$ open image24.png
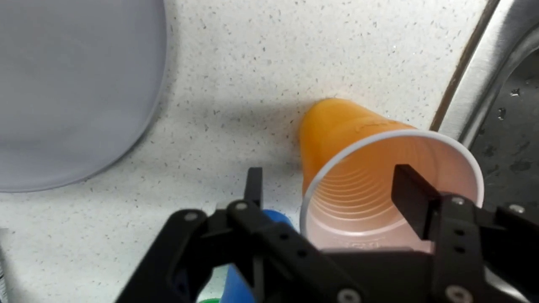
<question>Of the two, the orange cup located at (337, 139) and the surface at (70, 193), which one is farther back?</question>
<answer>the surface at (70, 193)</answer>
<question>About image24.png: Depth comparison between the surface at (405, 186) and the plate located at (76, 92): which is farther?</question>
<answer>the plate located at (76, 92)</answer>
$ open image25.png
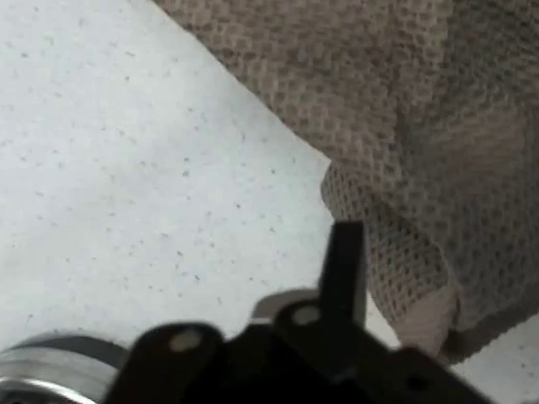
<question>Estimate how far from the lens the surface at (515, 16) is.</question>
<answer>about 7.9 inches</answer>
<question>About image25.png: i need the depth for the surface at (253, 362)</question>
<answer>about 4.6 inches</answer>
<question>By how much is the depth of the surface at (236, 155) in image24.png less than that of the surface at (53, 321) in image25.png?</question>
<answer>5.3 inches</answer>
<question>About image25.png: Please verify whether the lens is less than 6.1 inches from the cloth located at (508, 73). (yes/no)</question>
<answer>no</answer>
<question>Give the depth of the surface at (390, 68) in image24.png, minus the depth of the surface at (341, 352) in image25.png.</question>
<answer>5.3 inches</answer>
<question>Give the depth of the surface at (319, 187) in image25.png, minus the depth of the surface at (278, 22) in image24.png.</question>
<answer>3.2 inches</answer>
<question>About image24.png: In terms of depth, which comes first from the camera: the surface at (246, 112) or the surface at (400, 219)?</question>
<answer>the surface at (400, 219)</answer>
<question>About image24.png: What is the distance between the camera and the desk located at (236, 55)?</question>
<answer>about 9.0 inches</answer>
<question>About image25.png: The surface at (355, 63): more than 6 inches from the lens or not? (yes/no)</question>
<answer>yes</answer>
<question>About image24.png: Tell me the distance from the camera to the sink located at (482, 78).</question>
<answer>about 9.9 inches</answer>
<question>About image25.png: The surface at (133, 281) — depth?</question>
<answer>about 14.4 inches</answer>
